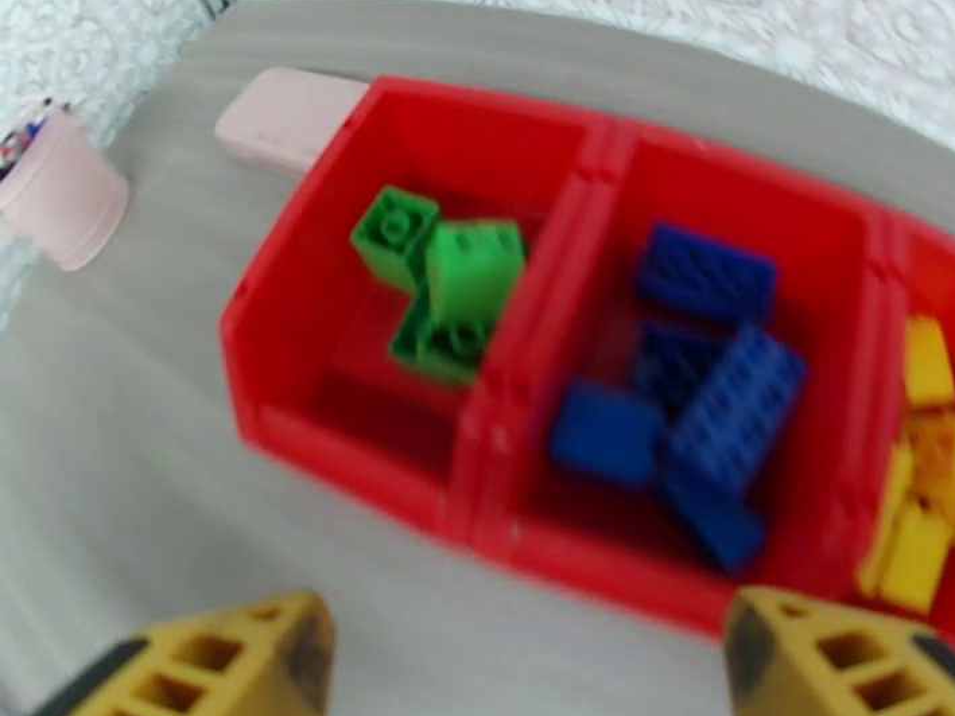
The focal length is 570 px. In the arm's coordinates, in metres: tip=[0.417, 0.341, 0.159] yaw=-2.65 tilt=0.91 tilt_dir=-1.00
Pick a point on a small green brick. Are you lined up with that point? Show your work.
Small green brick: pixel (391, 237)
Spot straight below the gripper: (577, 601)
Error right in the image ≈ -0.078 m
Error up in the image ≈ 0.156 m
Image right, in the arm's axes = (cos(yaw), sin(yaw)) = (cos(-2.65), sin(-2.65)) = (-0.882, -0.472)
Image up, in the arm's axes = (-sin(yaw), cos(yaw)) = (0.472, -0.882)
Move = error right × image right + error up × image up = -0.078 × (-0.882, -0.472) + 0.156 × (0.472, -0.882) = (0.142, -0.101) m
New position = tip + move = (0.417, 0.341) + (0.142, -0.101) = (0.559, 0.240) m
Length of the move = √(0.142² + (-0.101)²) = 0.174 m
Lined up (within 0.02 m)? 0.174 ≥ 0.02, so no
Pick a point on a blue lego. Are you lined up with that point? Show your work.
Blue lego: pixel (723, 436)
Spot straight below the gripper: (577, 601)
Error right in the image ≈ 0.057 m
Error up in the image ≈ 0.057 m
Image right, in the arm's axes = (cos(yaw), sin(yaw)) = (cos(-2.65), sin(-2.65)) = (-0.882, -0.472)
Image up, in the arm's axes = (-sin(yaw), cos(yaw)) = (0.472, -0.882)
Move = error right × image right + error up × image up = 0.057 × (-0.882, -0.472) + 0.057 × (0.472, -0.882) = (-0.023, -0.077) m
New position = tip + move = (0.417, 0.341) + (-0.023, -0.077) = (0.394, 0.264) m
Length of the move = √((-0.023)² + (-0.077)²) = 0.080 m
Lined up (within 0.02 m)? 0.080 ≥ 0.02, so no
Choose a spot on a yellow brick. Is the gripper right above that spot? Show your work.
Yellow brick: pixel (930, 380)
Spot straight below the gripper: (577, 601)
Error right in the image ≈ 0.169 m
Error up in the image ≈ 0.078 m
Image right, in the arm's axes = (cos(yaw), sin(yaw)) = (cos(-2.65), sin(-2.65)) = (-0.882, -0.472)
Image up, in the arm's axes = (-sin(yaw), cos(yaw)) = (0.472, -0.882)
Move = error right × image right + error up × image up = 0.169 × (-0.882, -0.472) + 0.078 × (0.472, -0.882) = (-0.112, -0.149) m
New position = tip + move = (0.417, 0.341) + (-0.112, -0.149) = (0.305, 0.192) m
Length of the move = √((-0.112)² + (-0.149)²) = 0.186 m
Lined up (within 0.02 m)? 0.186 ≥ 0.02, so no
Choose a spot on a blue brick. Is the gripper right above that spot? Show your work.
Blue brick: pixel (690, 272)
Spot straight below the gripper: (577, 601)
Error right in the image ≈ 0.058 m
Error up in the image ≈ 0.142 m
Image right, in the arm's axes = (cos(yaw), sin(yaw)) = (cos(-2.65), sin(-2.65)) = (-0.882, -0.472)
Image up, in the arm's axes = (-sin(yaw), cos(yaw)) = (0.472, -0.882)
Move = error right × image right + error up × image up = 0.058 × (-0.882, -0.472) + 0.142 × (0.472, -0.882) = (0.016, -0.153) m
New position = tip + move = (0.417, 0.341) + (0.016, -0.153) = (0.433, 0.188) m
Length of the move = √(0.016² + (-0.153)²) = 0.154 m
Lined up (within 0.02 m)? 0.154 ≥ 0.02, so no
